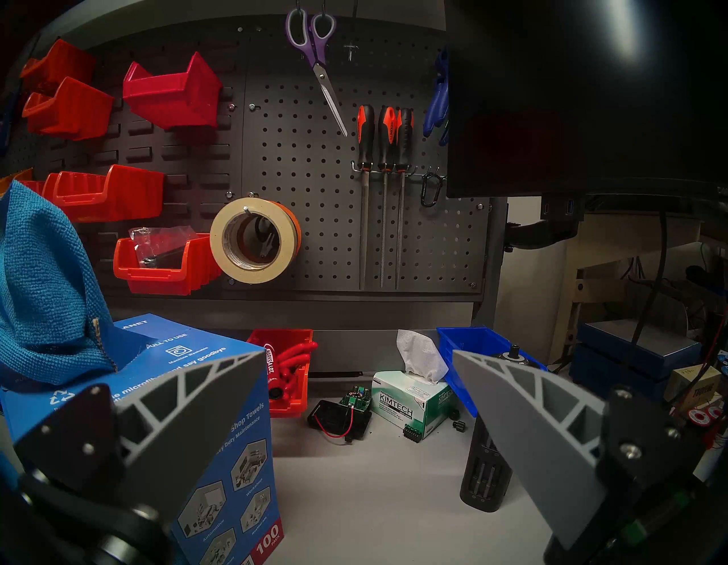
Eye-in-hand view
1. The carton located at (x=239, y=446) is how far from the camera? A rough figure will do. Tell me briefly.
The camera is 20 cm from the carton located at (x=239, y=446).
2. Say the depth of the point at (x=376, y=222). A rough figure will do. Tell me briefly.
Maybe 49 cm.
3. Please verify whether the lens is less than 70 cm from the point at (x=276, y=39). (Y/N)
Y
